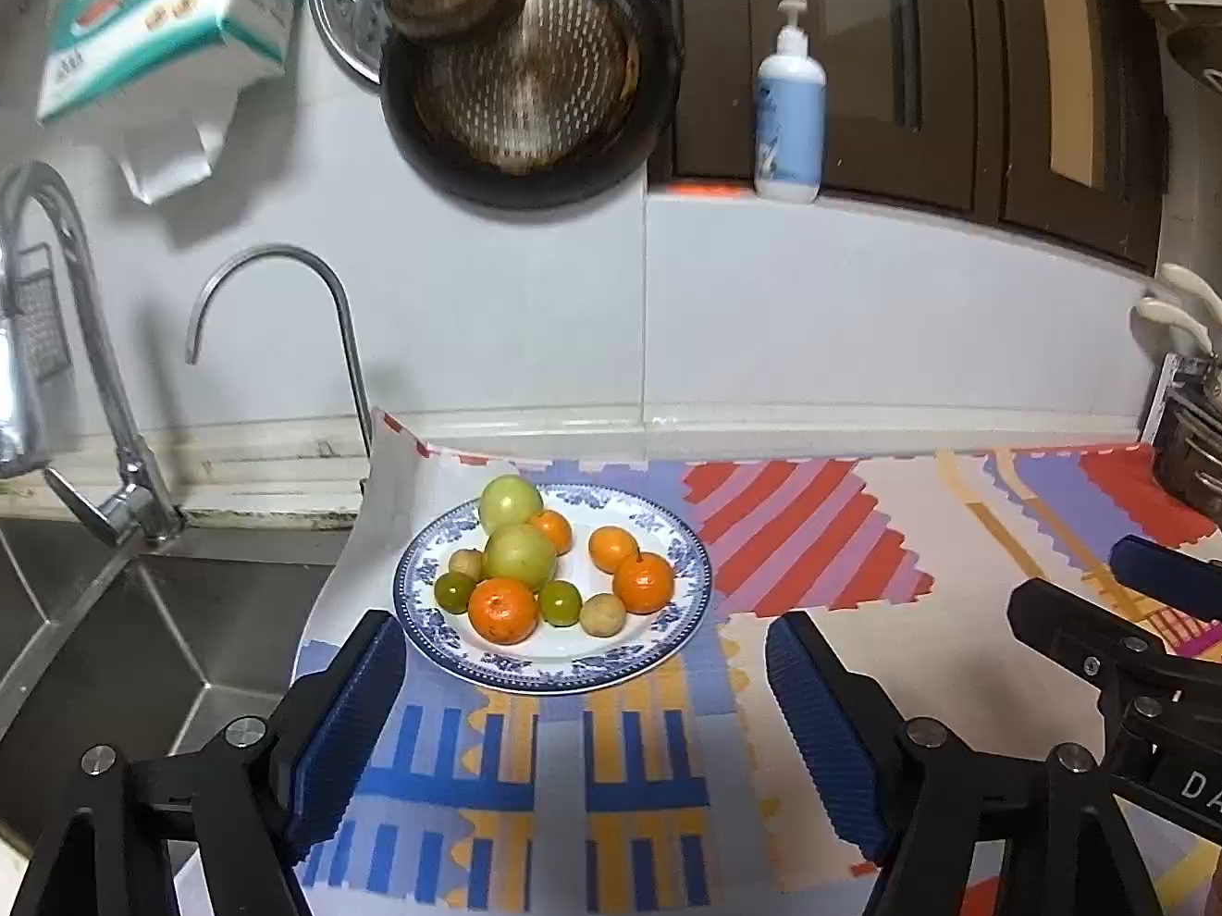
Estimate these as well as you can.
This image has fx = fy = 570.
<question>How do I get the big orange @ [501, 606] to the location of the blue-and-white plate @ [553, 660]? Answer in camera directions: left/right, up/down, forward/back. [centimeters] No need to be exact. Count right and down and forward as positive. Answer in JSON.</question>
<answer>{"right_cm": 3, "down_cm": 3, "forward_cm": -1}</answer>
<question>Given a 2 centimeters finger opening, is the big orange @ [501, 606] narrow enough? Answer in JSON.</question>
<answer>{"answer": false}</answer>
